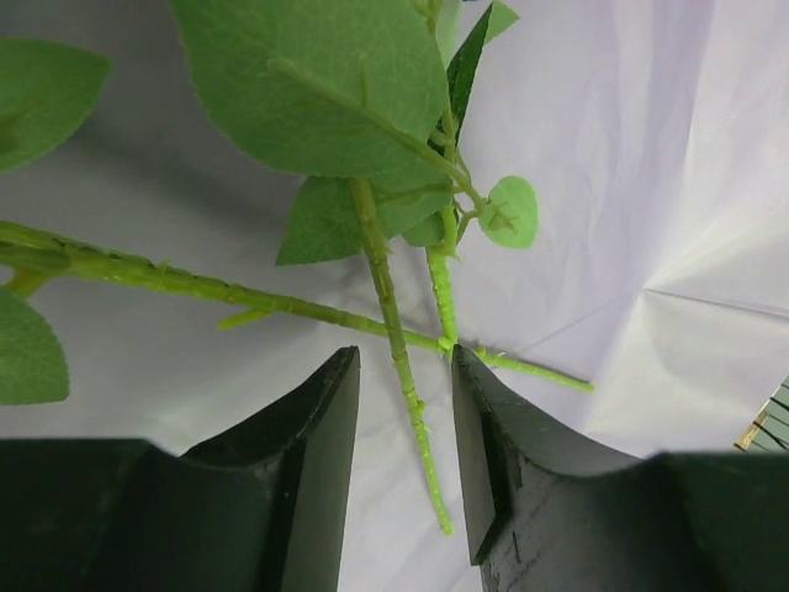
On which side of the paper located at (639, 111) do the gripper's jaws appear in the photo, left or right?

Left

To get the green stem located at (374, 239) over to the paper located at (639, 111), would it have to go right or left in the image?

Right

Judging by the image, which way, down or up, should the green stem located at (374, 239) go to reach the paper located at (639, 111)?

Up

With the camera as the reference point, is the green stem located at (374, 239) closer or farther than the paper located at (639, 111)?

Closer

